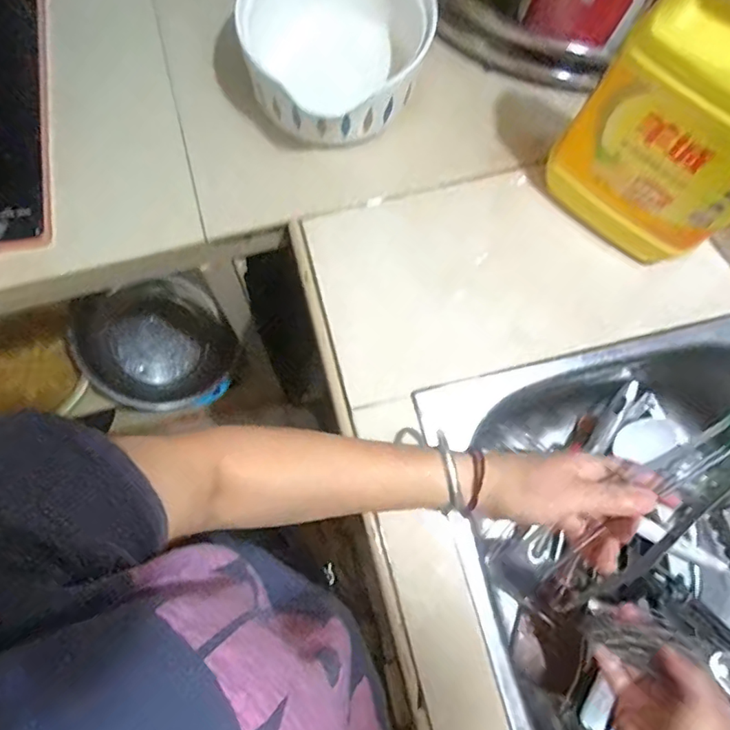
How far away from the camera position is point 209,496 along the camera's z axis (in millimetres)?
328

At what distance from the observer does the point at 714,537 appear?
0.596 m

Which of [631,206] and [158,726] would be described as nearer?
[158,726]

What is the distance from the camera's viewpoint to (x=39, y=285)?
0.473 m

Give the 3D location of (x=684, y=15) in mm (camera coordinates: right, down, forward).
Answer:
(192, -212, 336)

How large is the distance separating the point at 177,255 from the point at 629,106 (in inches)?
15.62

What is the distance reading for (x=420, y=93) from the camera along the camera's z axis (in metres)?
0.509

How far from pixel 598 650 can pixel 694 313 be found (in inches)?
12.18

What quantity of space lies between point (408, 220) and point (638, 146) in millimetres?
195

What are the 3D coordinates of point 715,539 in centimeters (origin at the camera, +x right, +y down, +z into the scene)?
(37.1, 18.6, 59.5)

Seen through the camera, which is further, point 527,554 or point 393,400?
point 527,554

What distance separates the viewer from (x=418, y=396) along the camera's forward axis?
46.6 centimetres

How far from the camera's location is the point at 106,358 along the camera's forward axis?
947mm

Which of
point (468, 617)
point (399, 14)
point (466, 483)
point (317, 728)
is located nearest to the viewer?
point (317, 728)

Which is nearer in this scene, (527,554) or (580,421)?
(527,554)

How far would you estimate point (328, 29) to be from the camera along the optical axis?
0.501 meters

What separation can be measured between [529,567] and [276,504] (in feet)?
0.988

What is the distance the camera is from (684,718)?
15.66 inches

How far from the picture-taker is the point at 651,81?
0.373 metres

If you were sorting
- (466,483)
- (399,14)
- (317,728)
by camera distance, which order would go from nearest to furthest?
1. (317,728)
2. (466,483)
3. (399,14)

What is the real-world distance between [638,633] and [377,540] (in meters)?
0.225

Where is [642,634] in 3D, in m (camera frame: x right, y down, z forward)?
(0.224, 0.220, 0.450)

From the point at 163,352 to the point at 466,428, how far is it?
0.743 metres
